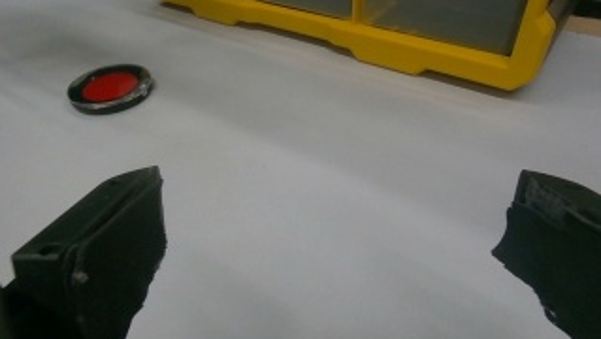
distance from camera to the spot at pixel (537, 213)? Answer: 3.3 inches
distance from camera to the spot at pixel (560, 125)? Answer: 10.1 inches
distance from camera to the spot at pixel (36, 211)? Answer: 8.6 inches
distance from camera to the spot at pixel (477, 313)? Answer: 6.5 inches
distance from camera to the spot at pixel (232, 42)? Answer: 14.6 inches
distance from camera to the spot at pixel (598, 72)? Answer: 11.9 inches
